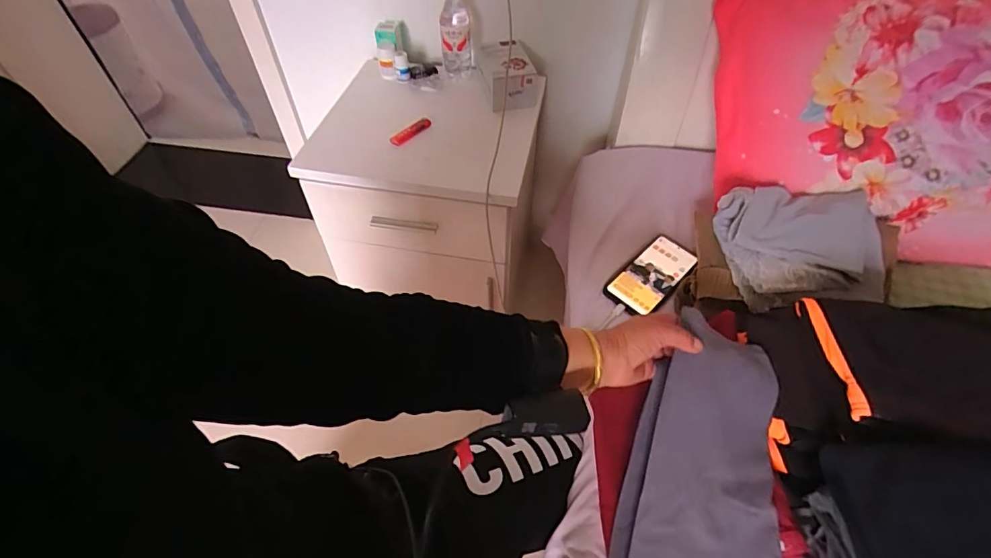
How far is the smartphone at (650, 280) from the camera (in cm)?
72.5
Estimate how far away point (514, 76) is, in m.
0.856
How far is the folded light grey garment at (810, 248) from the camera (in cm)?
63.0
